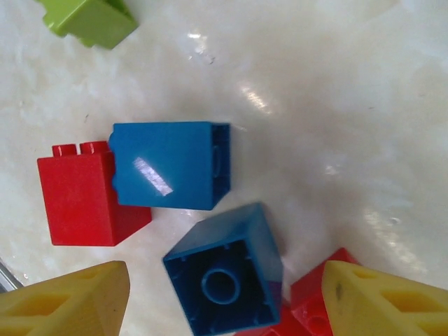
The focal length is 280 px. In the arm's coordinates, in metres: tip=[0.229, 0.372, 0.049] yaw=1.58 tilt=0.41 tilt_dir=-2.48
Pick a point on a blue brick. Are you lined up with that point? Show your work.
Blue brick: pixel (220, 281)
Going straight down, the gripper lands at: (225, 275)
Gap right in the picture ~ -0.003 m
Gap up in the picture ~ -0.006 m
Picture right, in the arm's axes = (cos(yaw), sin(yaw)) = (cos(1.58), sin(1.58)) = (-0.009, 1.000)
Picture up, in the arm's axes = (-sin(yaw), cos(yaw)) = (-1.000, -0.009)
Move = gap right * picture right + gap up * picture up = -0.003 * (-0.009, 1.000) + (-0.006) * (-1.000, -0.009) = (0.006, -0.003) m
Target = tip + move = (0.229, 0.372) + (0.006, -0.003) = (0.235, 0.369) m
Distance to move = sqrt(0.006**2 + (-0.003)**2) = 0.007 m
Lined up (within 0.02 m)? 0.007 < 0.02, so yes
